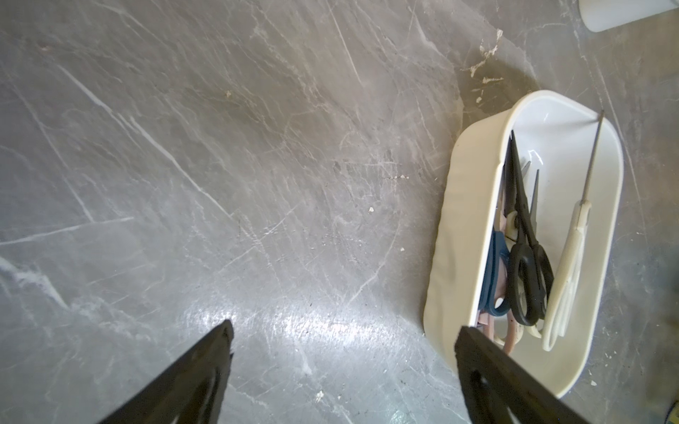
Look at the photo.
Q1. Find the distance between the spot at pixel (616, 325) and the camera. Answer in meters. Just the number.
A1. 0.366

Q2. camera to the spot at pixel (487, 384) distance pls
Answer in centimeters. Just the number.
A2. 7.7

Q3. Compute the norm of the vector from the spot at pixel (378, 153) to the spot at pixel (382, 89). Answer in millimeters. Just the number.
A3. 51

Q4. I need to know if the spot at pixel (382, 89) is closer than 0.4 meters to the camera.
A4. yes

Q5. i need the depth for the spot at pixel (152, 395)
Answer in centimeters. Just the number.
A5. 6.1

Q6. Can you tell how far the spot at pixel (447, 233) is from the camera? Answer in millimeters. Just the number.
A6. 217

